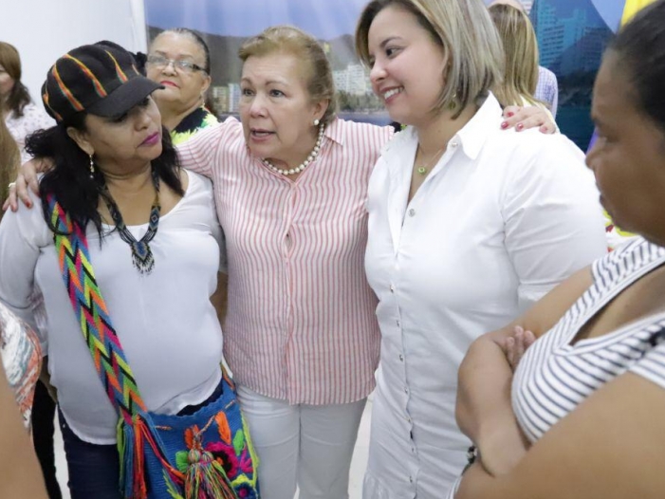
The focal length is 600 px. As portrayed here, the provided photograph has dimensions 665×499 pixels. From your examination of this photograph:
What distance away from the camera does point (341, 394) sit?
1.78 metres

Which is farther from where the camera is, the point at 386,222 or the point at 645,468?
the point at 386,222

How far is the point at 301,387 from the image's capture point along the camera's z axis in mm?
1750

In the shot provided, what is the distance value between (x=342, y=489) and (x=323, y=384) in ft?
1.46

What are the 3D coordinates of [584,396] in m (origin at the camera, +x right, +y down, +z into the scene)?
(0.31, 0.18, 0.76)

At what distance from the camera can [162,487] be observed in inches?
59.8

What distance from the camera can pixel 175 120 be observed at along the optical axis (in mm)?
2740

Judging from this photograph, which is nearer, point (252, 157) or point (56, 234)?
point (56, 234)

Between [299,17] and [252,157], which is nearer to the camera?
[252,157]

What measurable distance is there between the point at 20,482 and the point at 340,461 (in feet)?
4.62

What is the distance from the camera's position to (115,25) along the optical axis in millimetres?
4847

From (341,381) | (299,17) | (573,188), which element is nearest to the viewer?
(573,188)

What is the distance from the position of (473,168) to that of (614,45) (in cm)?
63

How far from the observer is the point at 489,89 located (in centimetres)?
152

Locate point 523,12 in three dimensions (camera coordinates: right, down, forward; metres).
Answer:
(0.79, -0.98, 2.57)

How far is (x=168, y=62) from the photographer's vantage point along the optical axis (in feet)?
8.76

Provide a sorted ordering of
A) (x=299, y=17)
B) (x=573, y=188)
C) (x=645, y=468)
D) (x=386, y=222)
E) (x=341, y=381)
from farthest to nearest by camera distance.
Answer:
(x=299, y=17), (x=341, y=381), (x=386, y=222), (x=573, y=188), (x=645, y=468)

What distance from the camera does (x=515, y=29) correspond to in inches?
99.3

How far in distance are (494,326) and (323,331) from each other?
0.53 m

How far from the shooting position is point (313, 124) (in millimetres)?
1788

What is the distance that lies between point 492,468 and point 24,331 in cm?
70

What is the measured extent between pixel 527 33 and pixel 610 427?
2.24 m

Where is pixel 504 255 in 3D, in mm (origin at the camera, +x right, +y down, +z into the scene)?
(369, 13, 1332)
